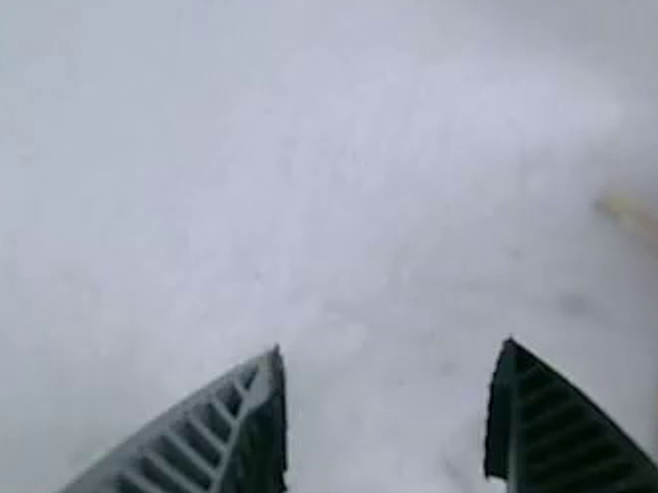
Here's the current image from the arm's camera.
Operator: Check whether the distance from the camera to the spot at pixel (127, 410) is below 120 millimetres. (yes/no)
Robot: No
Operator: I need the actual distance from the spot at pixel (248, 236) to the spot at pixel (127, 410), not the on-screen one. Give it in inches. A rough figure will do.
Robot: Looks like 2 inches.
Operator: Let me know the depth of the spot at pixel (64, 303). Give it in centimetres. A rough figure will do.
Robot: It's 26 centimetres away.
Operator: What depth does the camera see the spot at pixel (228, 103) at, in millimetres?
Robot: About 289 millimetres from the camera.
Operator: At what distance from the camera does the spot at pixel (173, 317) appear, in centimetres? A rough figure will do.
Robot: The spot at pixel (173, 317) sits about 24 centimetres away.
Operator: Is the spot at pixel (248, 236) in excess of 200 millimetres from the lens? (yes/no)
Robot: Yes
